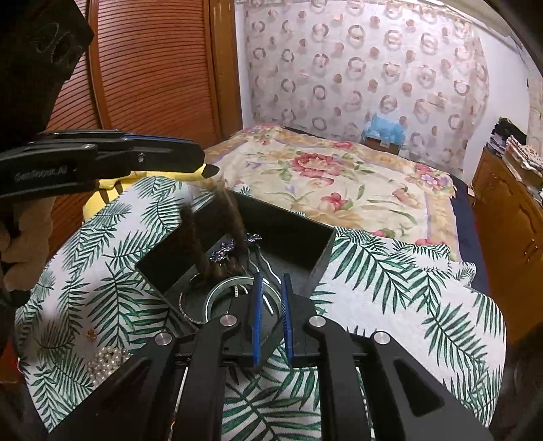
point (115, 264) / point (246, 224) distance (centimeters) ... 19
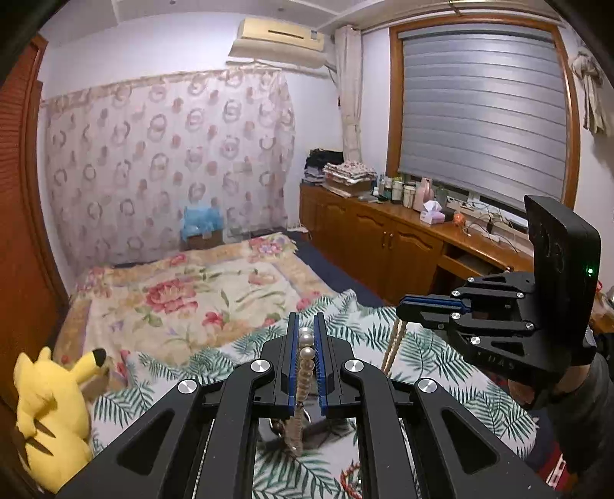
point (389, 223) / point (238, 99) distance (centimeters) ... 159
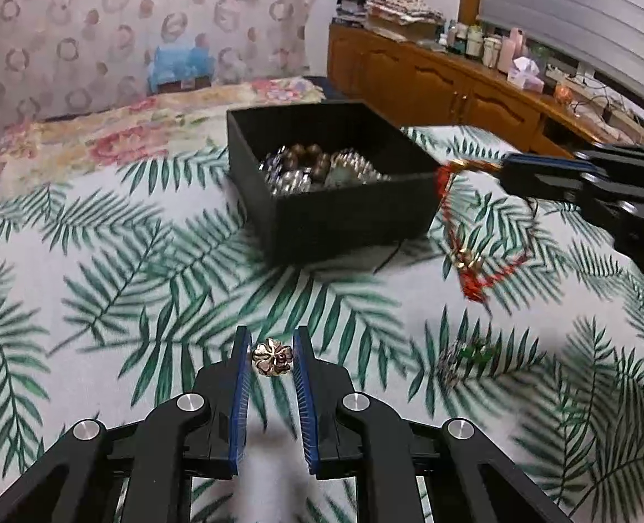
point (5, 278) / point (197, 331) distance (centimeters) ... 16
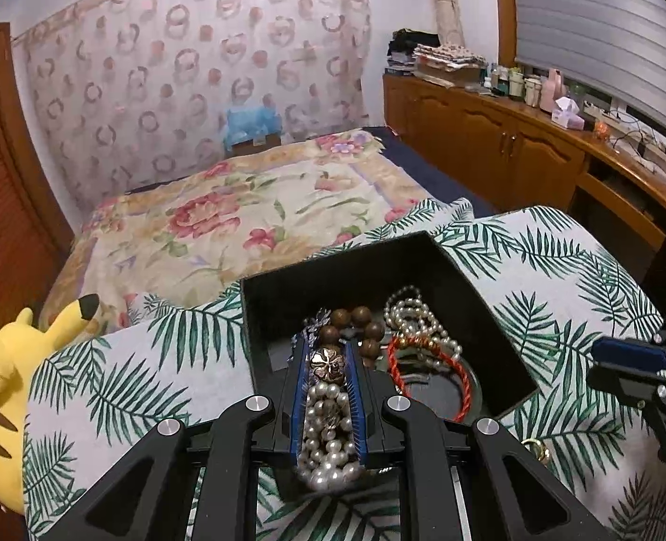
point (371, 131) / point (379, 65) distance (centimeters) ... 93
